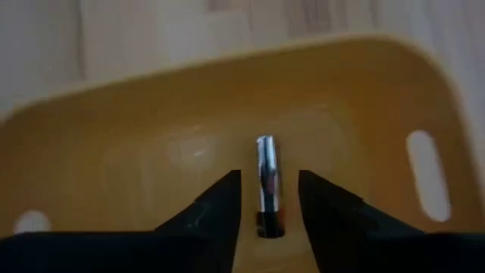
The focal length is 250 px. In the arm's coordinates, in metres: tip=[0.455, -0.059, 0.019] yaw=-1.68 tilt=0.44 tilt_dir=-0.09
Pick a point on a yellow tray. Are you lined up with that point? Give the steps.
Yellow tray: pixel (118, 148)
Going straight down, the gripper lands at: (266, 178)
Offset right in the picture ~ -0.078 m
Offset up in the picture ~ 0.015 m
Picture right, in the arm's axes = (cos(yaw), sin(yaw)) = (cos(-1.68), sin(-1.68)) = (-0.109, -0.994)
Picture up, in the arm's axes = (-sin(yaw), cos(yaw)) = (0.994, -0.109)
Move = offset right * picture right + offset up * picture up = -0.078 * (-0.109, -0.994) + 0.015 * (0.994, -0.109) = (0.023, 0.076) m
New position = tip + move = (0.455, -0.059) + (0.023, 0.076) = (0.478, 0.017) m
Length of the move = sqrt(0.023**2 + 0.076**2) = 0.079 m
Lined up (within 0.02 m)? 0.079 >= 0.02, so no
